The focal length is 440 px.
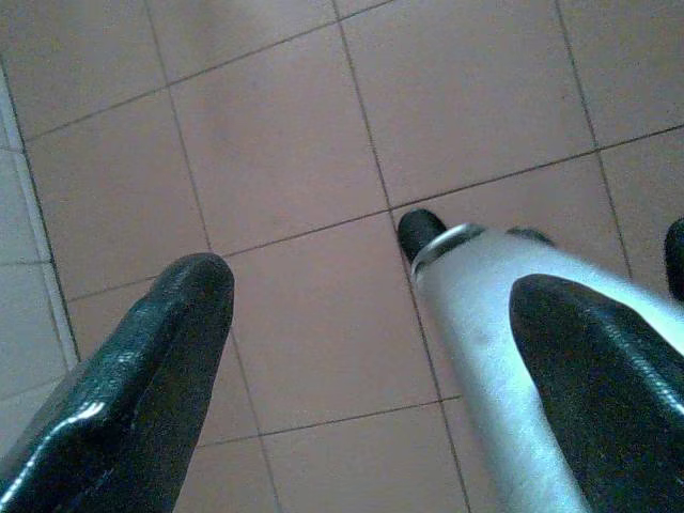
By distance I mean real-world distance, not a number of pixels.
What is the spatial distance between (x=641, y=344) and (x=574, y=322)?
1.2 cm

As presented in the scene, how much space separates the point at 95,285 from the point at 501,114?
0.72m

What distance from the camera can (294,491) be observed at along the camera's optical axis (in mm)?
709

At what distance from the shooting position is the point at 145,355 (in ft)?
0.21

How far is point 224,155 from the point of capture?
0.70m

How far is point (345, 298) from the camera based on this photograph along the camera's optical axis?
675 mm

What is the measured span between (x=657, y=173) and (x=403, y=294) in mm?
380

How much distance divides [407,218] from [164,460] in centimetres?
59.7

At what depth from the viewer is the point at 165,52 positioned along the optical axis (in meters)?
0.70

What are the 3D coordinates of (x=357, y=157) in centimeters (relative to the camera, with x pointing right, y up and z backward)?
(1.8, 14.8, -65.9)

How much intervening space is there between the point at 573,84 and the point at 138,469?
27.11 inches

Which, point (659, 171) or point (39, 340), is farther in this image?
point (39, 340)

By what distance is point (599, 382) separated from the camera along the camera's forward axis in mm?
70

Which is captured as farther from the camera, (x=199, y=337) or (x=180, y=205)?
(x=180, y=205)

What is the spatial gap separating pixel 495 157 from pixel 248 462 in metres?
0.62

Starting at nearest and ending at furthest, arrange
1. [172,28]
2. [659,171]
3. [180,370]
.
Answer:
[180,370] → [659,171] → [172,28]

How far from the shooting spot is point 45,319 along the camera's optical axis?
72.4cm

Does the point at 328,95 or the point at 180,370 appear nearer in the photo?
the point at 180,370

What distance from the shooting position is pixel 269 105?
0.68 metres

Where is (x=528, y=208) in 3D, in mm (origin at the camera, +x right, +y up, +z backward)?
(259, 67, -616)

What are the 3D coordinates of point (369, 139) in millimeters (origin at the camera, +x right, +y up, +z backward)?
(35, 175, -653)

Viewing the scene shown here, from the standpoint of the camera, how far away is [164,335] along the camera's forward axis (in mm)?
67

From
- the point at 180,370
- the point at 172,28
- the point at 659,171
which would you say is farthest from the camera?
the point at 172,28
